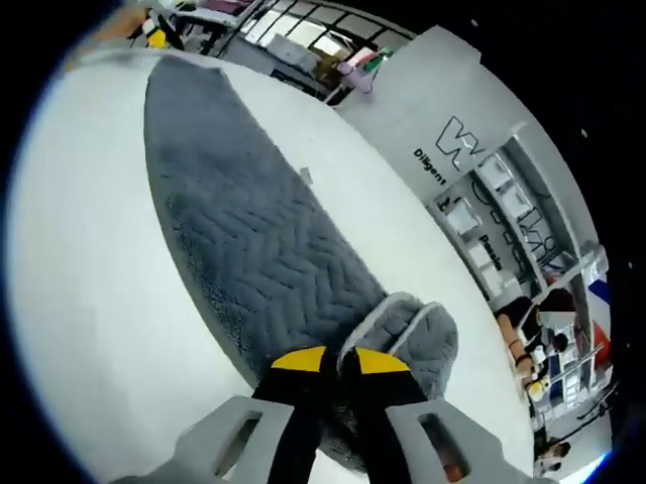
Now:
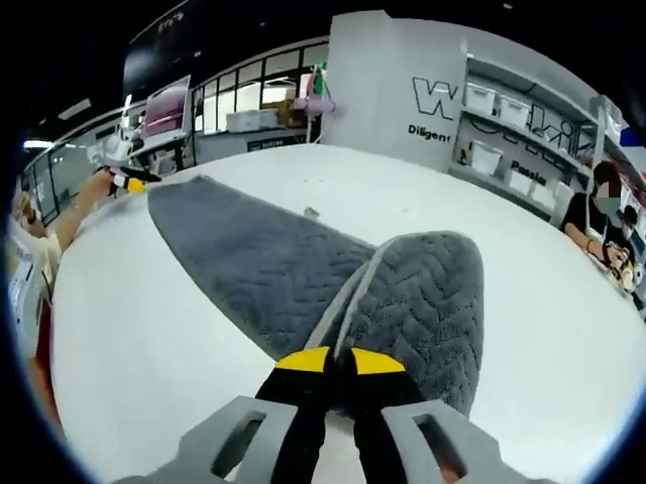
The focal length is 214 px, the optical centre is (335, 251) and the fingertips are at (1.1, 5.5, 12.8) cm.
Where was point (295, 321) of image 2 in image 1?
[255, 298]
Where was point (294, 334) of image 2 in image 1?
[252, 313]
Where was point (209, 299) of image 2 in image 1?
[156, 215]
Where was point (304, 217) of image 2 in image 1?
[299, 176]
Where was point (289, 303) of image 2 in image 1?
[252, 271]
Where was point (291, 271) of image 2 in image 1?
[264, 232]
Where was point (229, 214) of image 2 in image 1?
[225, 126]
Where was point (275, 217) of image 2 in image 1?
[269, 157]
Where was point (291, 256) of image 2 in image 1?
[269, 213]
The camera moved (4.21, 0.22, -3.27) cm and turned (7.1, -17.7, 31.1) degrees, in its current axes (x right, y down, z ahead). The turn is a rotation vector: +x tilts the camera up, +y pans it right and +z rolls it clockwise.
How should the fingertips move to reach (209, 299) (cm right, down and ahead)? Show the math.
Same point in image 1: (156, 215)
Lens distortion: too large to triangulate
Depth ≈ 17.3 cm
Right of the camera ≈ -11.9 cm
Down from the camera ≈ 4.6 cm
From the fingertips = (right, down, depth) - fingertips = (-11.9, 4.6, 17.3) - (1.1, 5.5, 12.8) = (-13.0, -0.9, 4.5) cm
Between the fingers? no
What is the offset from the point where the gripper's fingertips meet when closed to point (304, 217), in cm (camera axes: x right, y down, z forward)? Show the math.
Same point in image 1: (299, 176)
Lens distortion: too large to triangulate
Depth ≈ 30.6 cm
Right of the camera ≈ -4.5 cm
Down from the camera ≈ -5.0 cm
From the fingertips = (right, down, depth) - fingertips = (-4.5, -5.0, 30.6) - (1.1, 5.5, 12.8) = (-5.6, -10.5, 17.8) cm
Between the fingers? no
